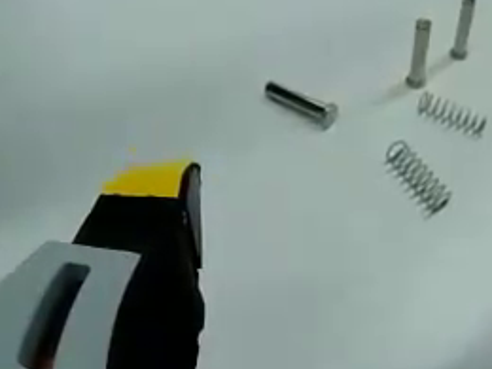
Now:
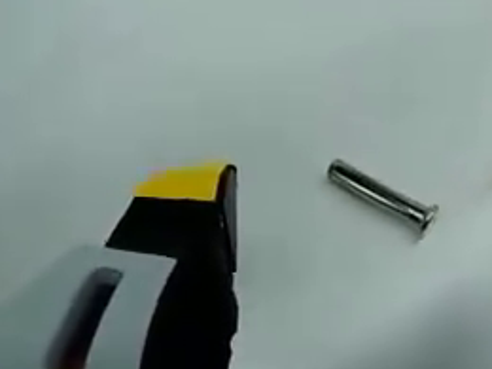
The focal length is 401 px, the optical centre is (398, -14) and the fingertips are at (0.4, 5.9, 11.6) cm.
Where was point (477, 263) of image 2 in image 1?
[364, 145]
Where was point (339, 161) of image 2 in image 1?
[271, 83]
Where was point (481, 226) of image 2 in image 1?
[368, 124]
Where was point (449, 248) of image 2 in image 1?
[344, 135]
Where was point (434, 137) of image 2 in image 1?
[340, 75]
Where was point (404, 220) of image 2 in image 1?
[312, 115]
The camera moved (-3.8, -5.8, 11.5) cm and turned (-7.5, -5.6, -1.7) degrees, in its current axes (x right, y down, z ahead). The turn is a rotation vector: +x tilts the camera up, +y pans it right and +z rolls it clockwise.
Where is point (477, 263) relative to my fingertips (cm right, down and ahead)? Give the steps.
Same point in image 1: (364, 145)
Lens distortion: too large to triangulate
Estimated depth ≈ 15.5 cm
Right of the camera ≈ 3.8 cm
Down from the camera ≈ 13.2 cm
From the fingertips = (right, down, depth) - fingertips = (3.8, 13.2, 15.5) - (0.4, 5.9, 11.6) = (3.4, 7.3, 3.9) cm
Is that point where the fingertips would close? no
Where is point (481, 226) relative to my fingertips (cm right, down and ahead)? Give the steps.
Same point in image 1: (368, 124)
Lens distortion: too large to triangulate
Estimated depth ≈ 17.3 cm
Right of the camera ≈ 4.2 cm
Down from the camera ≈ 12.1 cm
From the fingertips = (right, down, depth) - fingertips = (4.2, 12.1, 17.3) - (0.4, 5.9, 11.6) = (3.8, 6.2, 5.7) cm
Is that point where the fingertips would close? no
